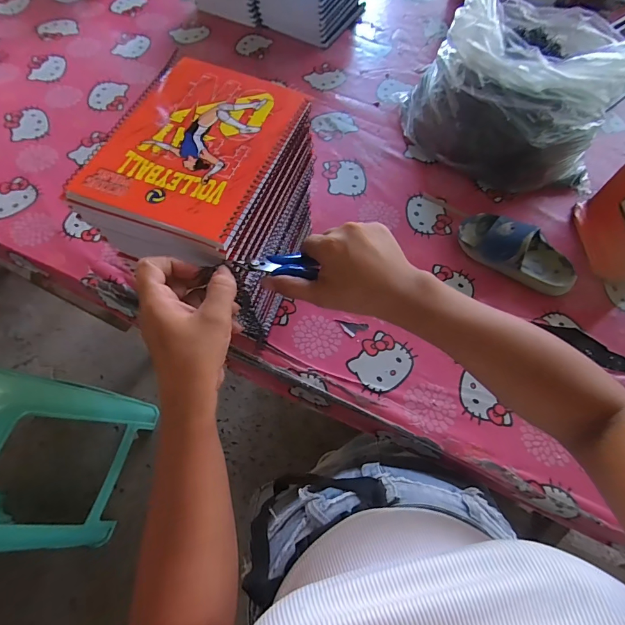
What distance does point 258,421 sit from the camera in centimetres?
129.5

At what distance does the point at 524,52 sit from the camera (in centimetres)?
44.9

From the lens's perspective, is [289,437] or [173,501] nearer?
[173,501]

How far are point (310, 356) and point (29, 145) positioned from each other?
0.624 metres

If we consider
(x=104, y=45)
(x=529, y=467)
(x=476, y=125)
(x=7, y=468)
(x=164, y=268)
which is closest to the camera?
(x=164, y=268)

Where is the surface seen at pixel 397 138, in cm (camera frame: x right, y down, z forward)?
(15.9, -32.3, 66.4)

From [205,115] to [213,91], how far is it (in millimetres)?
37

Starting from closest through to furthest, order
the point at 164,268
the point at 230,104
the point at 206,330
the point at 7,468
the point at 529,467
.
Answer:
the point at 206,330 < the point at 164,268 < the point at 230,104 < the point at 529,467 < the point at 7,468

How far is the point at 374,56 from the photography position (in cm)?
77.5

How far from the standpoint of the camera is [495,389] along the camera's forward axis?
12.05 inches

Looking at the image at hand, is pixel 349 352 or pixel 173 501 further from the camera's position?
pixel 349 352

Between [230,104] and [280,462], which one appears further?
[280,462]

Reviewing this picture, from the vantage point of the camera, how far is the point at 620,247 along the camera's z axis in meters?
0.529

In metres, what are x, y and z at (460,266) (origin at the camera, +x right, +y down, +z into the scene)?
(0.228, -0.071, 0.547)

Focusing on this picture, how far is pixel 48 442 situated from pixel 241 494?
69.5 cm

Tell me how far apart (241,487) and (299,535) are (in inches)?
37.31

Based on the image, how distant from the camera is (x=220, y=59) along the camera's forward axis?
2.474 feet

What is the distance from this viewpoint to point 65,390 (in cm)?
92.5

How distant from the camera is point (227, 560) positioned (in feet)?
0.990

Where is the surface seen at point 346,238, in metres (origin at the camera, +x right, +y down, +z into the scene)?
(0.028, -0.059, 0.289)

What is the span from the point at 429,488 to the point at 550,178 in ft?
1.778

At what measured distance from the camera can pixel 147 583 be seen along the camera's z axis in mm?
265

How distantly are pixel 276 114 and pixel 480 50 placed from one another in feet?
1.082
